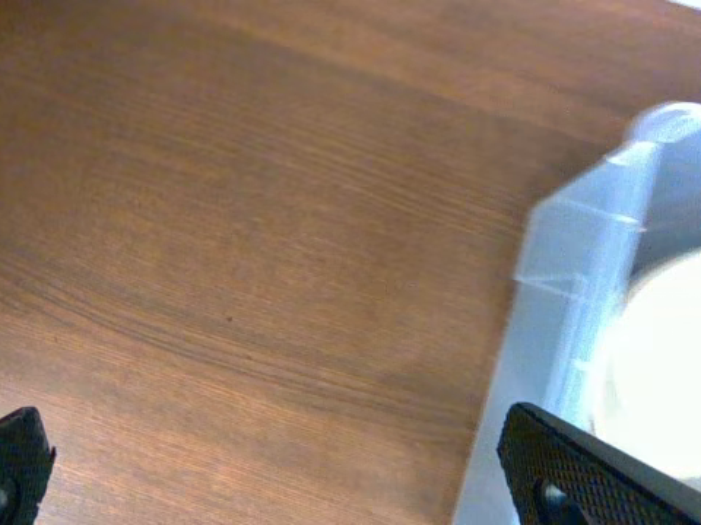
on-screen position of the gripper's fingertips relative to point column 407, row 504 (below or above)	above
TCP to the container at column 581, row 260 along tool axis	17.1 cm
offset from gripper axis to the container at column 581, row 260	17.2 cm right, then 4.4 cm down
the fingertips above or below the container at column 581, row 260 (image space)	below
